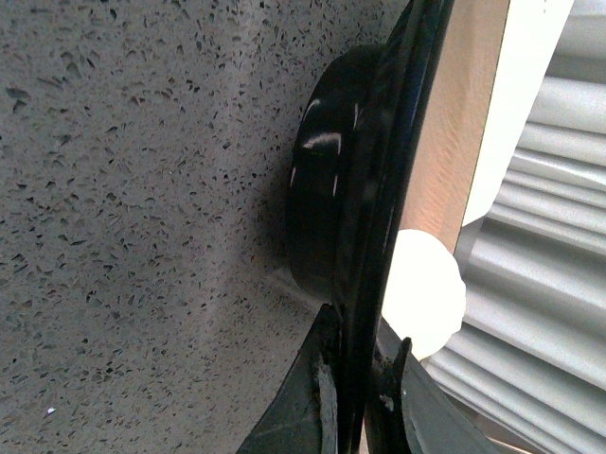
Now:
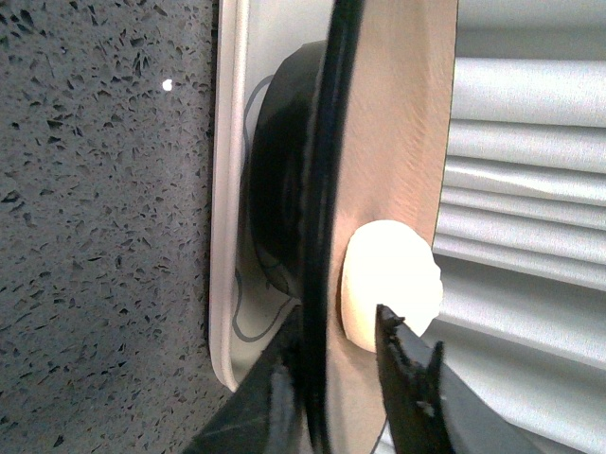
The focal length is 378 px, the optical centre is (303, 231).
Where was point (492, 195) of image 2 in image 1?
[569, 185]
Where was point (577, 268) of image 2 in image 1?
out of view
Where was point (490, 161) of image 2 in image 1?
[572, 160]
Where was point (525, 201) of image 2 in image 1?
[594, 193]
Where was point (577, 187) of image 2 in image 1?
out of view
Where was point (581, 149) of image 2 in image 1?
out of view
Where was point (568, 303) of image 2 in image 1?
out of view
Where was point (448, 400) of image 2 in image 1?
on the gripper
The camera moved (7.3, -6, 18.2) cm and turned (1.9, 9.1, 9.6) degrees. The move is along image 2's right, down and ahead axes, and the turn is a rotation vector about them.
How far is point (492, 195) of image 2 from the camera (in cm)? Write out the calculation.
In image 1: (569, 185)
Lens distortion: small
Corrected for the turn = (569, 185) rotated by (-1.9, -9.1, -9.6) degrees = (478, 166)
Shift in y = 166 - 195 = -29 px
Pixels from centre = 166 - 231 = -65 px
Depth = (focal length · move down - pixels from centre · move ahead) / shift = (378 · (-6) - (-65) · 18.2) / (-29) = (-2268 - (-1183)) / (-29) = -1085 / (-29) = 37.4 cm
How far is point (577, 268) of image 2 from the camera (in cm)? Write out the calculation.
In image 1: out of view, so can't triangulate
Depth ≈ 35.8 cm
